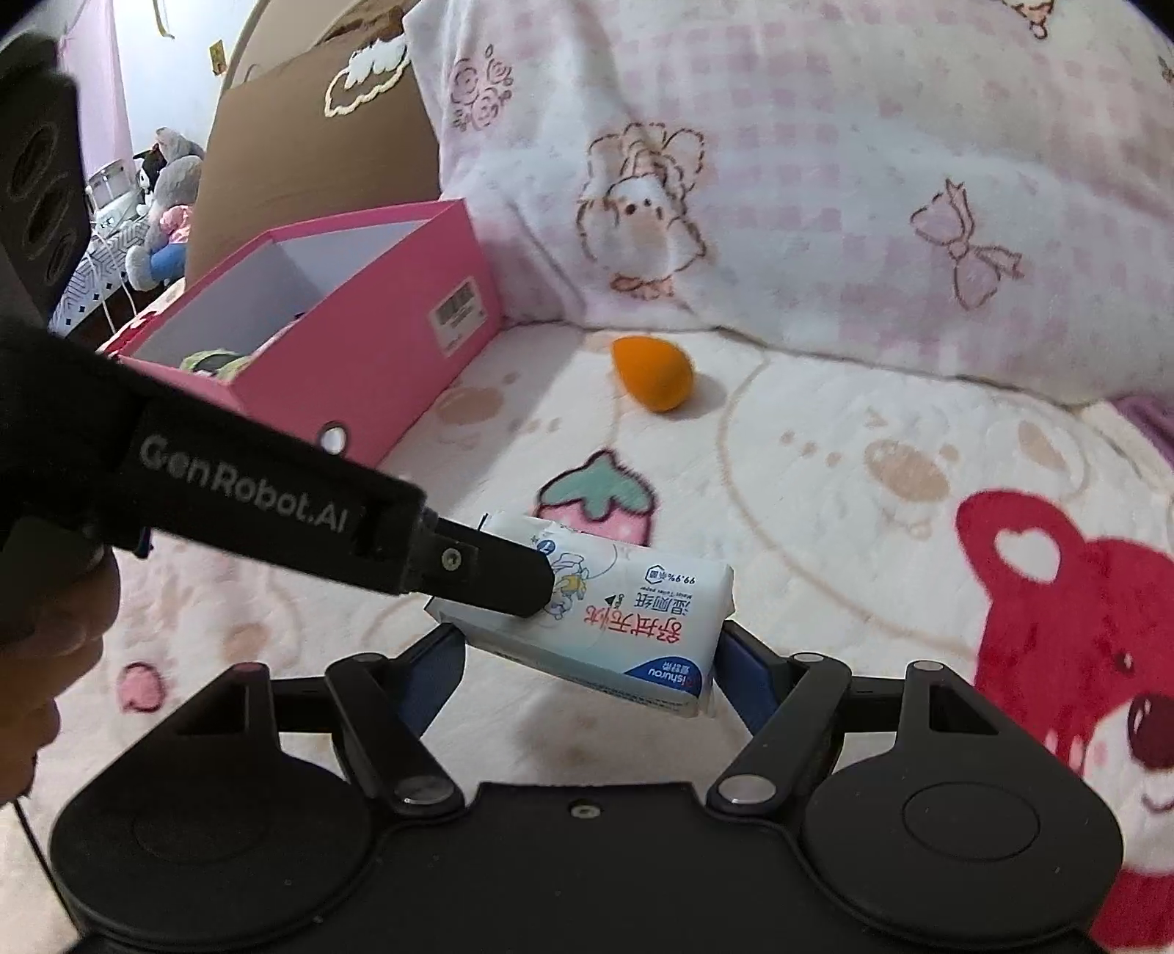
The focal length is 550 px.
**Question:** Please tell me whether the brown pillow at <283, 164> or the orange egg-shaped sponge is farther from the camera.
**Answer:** the brown pillow

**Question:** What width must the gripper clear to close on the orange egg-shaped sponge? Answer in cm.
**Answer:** 4.2 cm

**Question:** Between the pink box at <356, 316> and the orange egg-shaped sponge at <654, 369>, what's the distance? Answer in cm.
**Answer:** 17.1 cm

